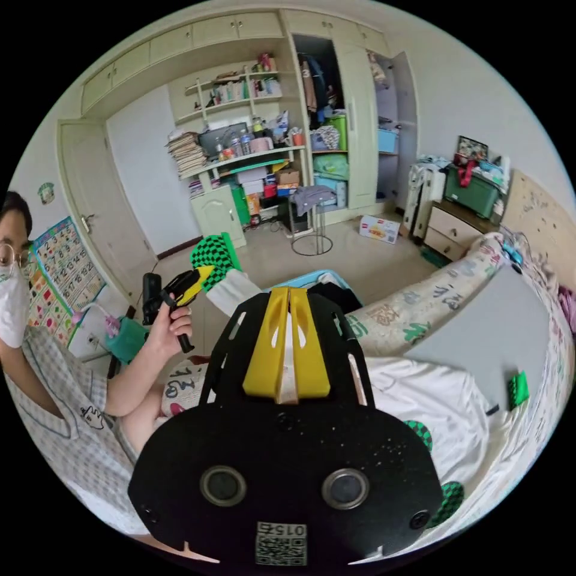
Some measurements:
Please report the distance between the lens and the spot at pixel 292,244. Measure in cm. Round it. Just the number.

200

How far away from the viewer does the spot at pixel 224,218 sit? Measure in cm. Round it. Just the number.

183

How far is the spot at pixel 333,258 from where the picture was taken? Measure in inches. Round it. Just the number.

67

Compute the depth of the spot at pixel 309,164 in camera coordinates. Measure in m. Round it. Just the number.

1.63

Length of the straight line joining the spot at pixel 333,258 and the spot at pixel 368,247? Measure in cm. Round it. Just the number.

48

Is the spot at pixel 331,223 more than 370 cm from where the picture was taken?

No

